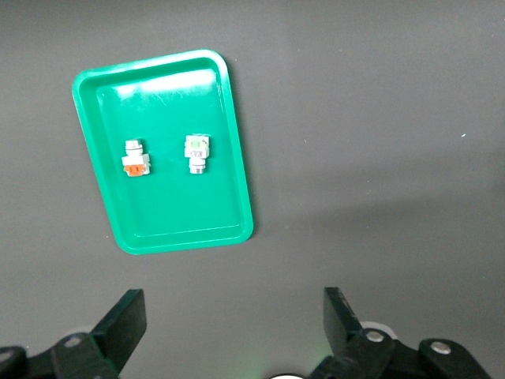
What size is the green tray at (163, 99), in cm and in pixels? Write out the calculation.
Real size: about 33.3 cm
Edges: (146, 59), (178, 249)
Size in the image = sqrt((178 - 146)^2 + (249 - 59)^2) = 193 px
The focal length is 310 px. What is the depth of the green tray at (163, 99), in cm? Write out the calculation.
Distance = focal length * real size / size in the image = 310 * 33.3 / 193 = 53.5 cm
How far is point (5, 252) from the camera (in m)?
0.64
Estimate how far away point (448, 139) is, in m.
0.51
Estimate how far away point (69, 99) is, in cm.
53.7
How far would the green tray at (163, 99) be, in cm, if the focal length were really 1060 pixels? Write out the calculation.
Distance = focal length * real size / size in the image = 1060 * 33.3 / 193 = 182.9 cm
